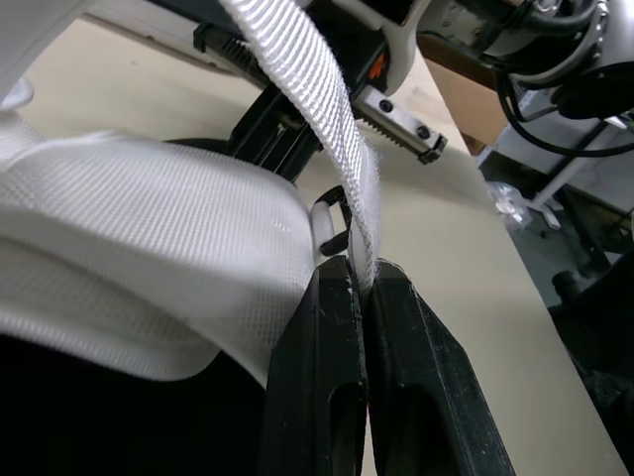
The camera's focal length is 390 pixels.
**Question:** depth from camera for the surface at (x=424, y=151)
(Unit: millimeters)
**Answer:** 168 mm

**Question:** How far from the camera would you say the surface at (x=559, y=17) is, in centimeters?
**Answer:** 22.4 cm

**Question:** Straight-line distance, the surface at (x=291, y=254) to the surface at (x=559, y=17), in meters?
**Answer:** 0.234 m

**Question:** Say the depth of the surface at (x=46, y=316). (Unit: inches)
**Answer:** 3.1 in

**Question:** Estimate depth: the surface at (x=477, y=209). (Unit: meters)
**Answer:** 0.295 m

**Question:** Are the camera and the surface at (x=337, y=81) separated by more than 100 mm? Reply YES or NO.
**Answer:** NO

